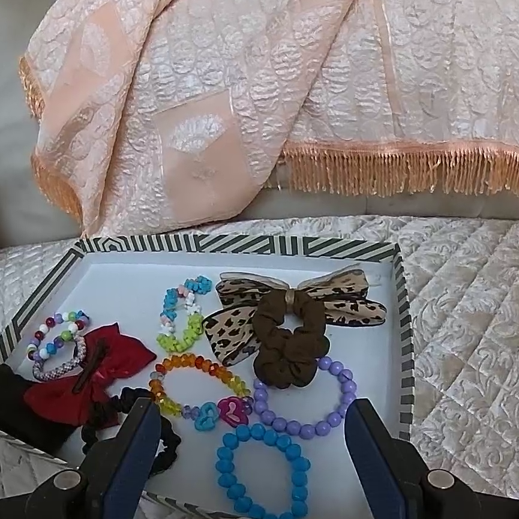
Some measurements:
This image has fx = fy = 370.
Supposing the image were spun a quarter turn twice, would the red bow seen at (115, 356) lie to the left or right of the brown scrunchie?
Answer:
Right
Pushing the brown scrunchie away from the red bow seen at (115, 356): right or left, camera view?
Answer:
Right
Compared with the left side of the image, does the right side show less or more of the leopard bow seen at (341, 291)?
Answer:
More
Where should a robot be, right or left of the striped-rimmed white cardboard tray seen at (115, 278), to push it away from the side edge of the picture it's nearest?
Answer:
Left
